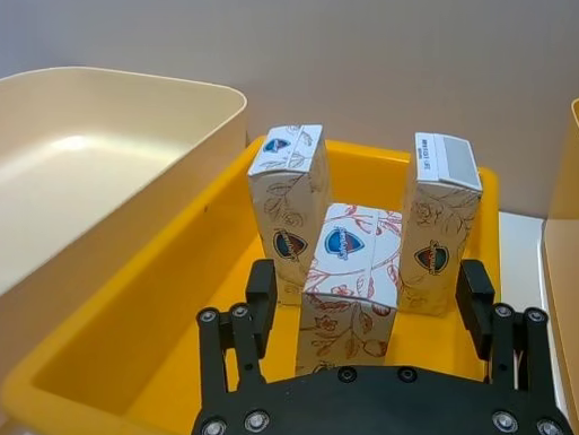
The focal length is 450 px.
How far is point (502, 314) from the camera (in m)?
0.147
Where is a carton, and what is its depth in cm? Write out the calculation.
Pixel: (350, 301)
Edge pixels: (304, 287), (397, 296)
Size in the image = sqrt((397 - 304)^2 + (296 - 287)^2) = 93 px
Actual size: about 3.4 cm
Distance = focal length * actual size / size in the image = 450 * 3.4 / 93 = 16.5 cm
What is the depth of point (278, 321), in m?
0.275
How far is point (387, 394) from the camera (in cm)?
11.3
